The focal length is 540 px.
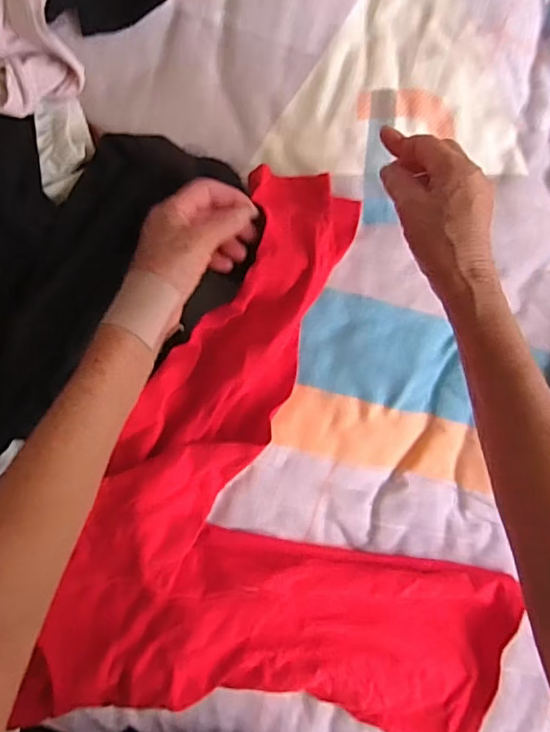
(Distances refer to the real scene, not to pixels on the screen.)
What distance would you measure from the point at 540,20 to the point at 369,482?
1.478 ft

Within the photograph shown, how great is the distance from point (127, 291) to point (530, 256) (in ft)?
1.251

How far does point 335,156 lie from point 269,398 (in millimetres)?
221

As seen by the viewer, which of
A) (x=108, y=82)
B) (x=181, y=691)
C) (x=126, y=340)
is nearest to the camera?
(x=126, y=340)

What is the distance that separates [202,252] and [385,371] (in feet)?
0.762

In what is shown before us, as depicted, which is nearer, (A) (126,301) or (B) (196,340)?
(A) (126,301)

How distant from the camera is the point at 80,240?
404 mm

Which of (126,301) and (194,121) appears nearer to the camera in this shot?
(126,301)

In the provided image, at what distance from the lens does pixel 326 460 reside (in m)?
0.528

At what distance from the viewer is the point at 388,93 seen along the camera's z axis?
46.3 cm

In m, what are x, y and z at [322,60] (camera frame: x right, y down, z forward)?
(0.039, -0.261, 0.451)

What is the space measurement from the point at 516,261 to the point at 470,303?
0.697 ft

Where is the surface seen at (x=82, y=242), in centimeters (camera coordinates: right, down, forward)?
(-15.2, -9.8, 40.4)

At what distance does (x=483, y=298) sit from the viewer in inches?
13.17

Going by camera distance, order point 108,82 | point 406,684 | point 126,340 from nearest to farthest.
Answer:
point 126,340 → point 108,82 → point 406,684

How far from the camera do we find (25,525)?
0.271 meters

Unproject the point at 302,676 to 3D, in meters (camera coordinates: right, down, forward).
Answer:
(0.023, 0.291, 0.529)

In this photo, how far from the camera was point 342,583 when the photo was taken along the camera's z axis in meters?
0.525

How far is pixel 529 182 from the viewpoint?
51.1cm

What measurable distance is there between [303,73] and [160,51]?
0.122 meters

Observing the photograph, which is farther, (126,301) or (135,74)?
(135,74)

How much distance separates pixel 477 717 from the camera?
22.53 inches

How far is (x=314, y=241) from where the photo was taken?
43.8 cm
